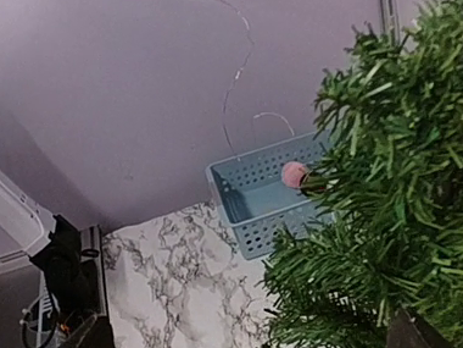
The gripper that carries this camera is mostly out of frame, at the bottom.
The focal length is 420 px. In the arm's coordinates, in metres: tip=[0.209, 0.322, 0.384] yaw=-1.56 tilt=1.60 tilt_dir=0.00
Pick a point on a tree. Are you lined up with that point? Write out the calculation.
Tree: at (430, 177)
Going straight down, the gripper lands: below the image
Error right in the image ≈ 0.075 m
Error up in the image ≈ 0.076 m
Image right, in the arm's axes = (cos(yaw), sin(yaw)) = (cos(-1.56), sin(-1.56)) = (0.011, -1.000)
Image up, in the arm's axes = (-sin(yaw), cos(yaw)) = (1.000, 0.011)
Move = error right × image right + error up × image up = 0.075 × (0.011, -1.000) + 0.076 × (1.000, 0.011) = (0.077, -0.074) m
New position = tip + move = (0.209, 0.322) + (0.077, -0.074) = (0.286, 0.248) m
Distance to move = √(0.077² + (-0.074)²) = 0.107 m
Lined up (within 0.02 m)? 0.107 ≥ 0.02, so no
